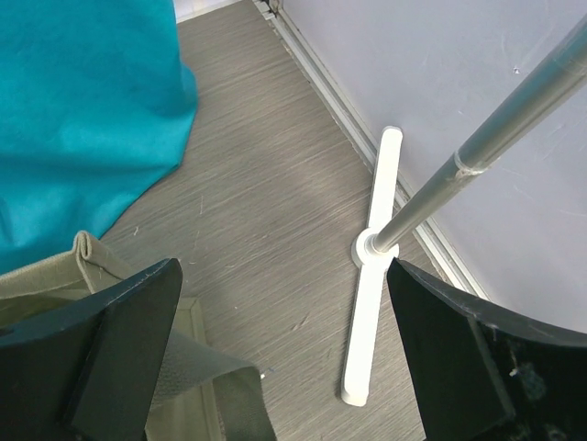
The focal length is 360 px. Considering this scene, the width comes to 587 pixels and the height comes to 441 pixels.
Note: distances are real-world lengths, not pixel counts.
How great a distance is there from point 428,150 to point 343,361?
29.9 centimetres

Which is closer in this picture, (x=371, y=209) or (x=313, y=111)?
(x=371, y=209)

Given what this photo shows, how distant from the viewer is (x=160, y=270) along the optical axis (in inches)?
5.08

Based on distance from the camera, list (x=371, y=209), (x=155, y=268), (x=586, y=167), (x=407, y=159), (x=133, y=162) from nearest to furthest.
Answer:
(x=155, y=268) < (x=586, y=167) < (x=133, y=162) < (x=371, y=209) < (x=407, y=159)

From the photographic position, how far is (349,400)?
40.3 cm

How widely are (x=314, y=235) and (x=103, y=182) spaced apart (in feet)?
0.896

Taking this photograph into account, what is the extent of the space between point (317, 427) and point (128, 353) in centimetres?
37.6

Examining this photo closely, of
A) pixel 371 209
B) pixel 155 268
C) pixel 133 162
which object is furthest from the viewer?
pixel 371 209

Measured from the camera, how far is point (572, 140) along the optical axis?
12.29 inches

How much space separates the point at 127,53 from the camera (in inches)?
14.22

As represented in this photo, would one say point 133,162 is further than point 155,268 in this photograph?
Yes

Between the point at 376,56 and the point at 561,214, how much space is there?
0.302 meters

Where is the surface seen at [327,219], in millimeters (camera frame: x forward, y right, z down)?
(495, 54, -7)

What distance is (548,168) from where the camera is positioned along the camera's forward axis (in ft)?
1.132

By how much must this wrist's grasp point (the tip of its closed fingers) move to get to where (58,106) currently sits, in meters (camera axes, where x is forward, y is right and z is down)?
(0.186, -0.214, -0.129)

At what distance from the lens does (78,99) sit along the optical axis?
353mm

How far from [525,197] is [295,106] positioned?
333mm

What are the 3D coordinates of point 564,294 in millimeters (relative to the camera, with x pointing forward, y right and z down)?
(398, 309, 78)

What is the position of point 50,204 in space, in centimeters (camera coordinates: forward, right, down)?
(40.0, -26.7, -2.3)

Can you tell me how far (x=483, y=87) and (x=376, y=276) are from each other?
239 millimetres

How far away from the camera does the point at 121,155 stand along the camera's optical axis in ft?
1.356

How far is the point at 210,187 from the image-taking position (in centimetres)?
50.1

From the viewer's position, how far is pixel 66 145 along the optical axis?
352mm

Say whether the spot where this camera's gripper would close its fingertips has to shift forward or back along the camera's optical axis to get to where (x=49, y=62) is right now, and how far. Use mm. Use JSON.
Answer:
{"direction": "forward", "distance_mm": 164}

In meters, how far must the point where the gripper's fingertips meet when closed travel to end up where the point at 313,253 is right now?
0.331

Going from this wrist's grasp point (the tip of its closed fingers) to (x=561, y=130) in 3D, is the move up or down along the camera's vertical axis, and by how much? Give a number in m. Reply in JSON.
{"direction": "up", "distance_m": 0.101}

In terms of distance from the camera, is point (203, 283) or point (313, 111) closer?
point (203, 283)
